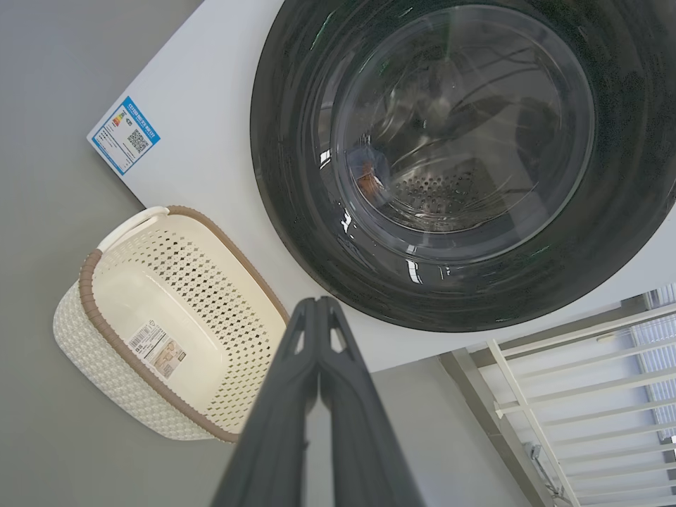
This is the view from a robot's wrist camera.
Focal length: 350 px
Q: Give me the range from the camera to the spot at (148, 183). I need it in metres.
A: 0.498 metres
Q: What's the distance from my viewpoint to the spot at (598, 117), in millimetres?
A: 350 millimetres
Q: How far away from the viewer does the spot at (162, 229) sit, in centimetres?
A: 44.7 centimetres
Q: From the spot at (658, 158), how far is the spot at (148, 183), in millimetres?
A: 611 millimetres
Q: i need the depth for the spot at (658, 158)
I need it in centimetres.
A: 32.8 centimetres
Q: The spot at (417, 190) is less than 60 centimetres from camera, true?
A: Yes
